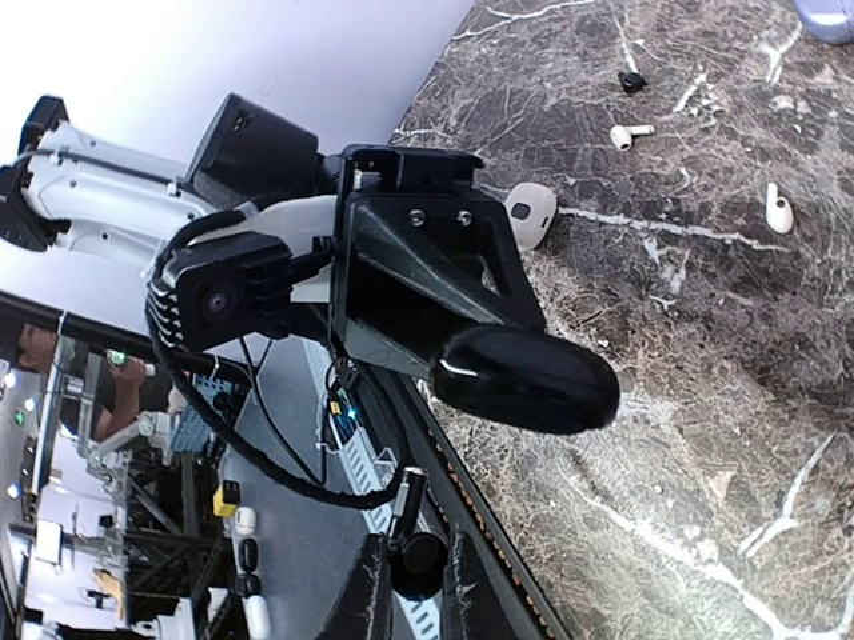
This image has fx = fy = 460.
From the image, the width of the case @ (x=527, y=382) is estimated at 2.4 cm.
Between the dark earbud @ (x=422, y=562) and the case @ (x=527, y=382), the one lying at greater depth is the case.
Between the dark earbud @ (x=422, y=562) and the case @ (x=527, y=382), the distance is 4.7 cm.
